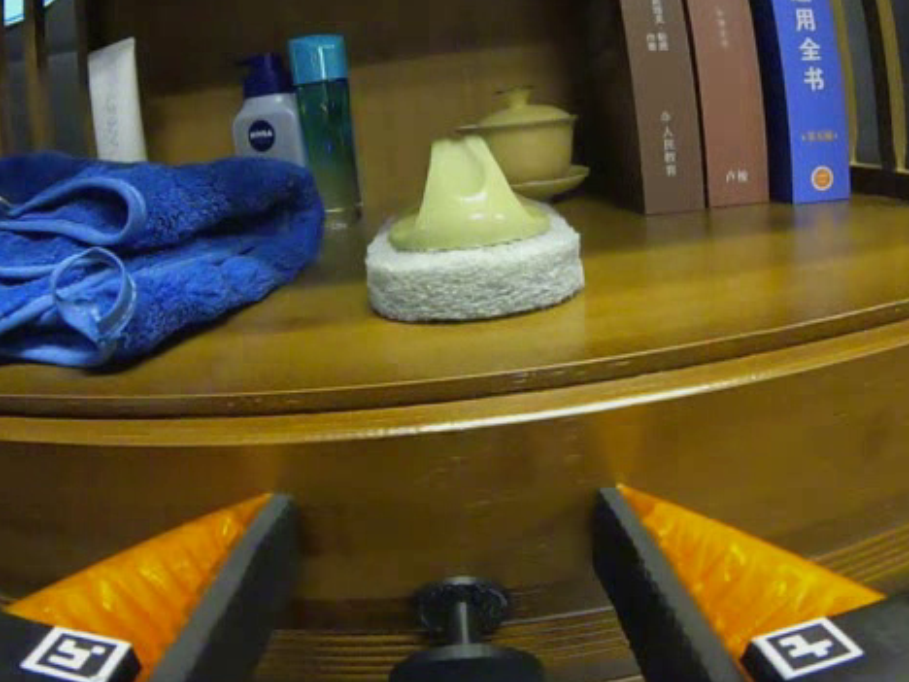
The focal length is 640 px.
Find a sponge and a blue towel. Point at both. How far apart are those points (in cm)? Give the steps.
Sponge: at (459, 284), depth ≈ 19.2 cm
Blue towel: at (88, 255), depth ≈ 19.2 cm
Offset in the image plane ≈ 12.6 cm
Depth offset = 19.2 − 19.2 = 0.0 cm
Total distance = √(offset in the image plane² + depth offset²) = √(12.6² + 0.0²) = 12.6 cm
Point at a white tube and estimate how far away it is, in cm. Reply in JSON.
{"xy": [113, 61], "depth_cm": 39.3}
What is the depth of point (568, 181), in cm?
39.6
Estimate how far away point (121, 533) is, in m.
0.140
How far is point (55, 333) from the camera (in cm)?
18.0
